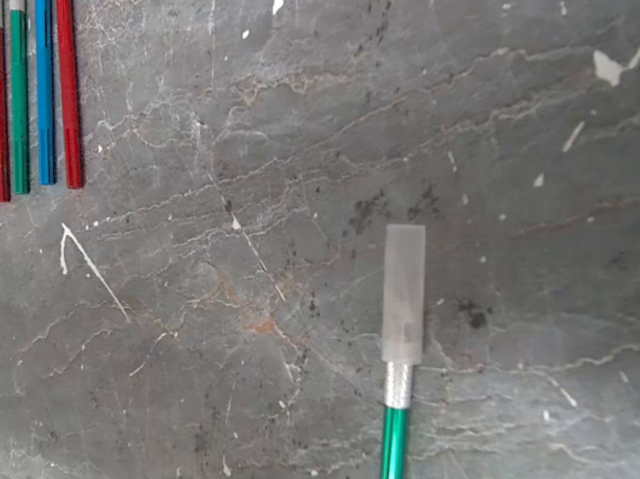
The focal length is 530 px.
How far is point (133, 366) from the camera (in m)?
0.253
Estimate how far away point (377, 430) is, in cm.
18.0
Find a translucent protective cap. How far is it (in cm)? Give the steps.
Location: (407, 236)
Opposite edges: (401, 362), (405, 225)
Apparent span = sqrt((405 - 401)^2 + (362 - 225)^2) = 137 px
True span ≈ 3.9 cm
Depth = focal length * true span / apparent span = 530 * 3.9 / 137 = 15.1 cm
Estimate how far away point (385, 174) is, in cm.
17.6
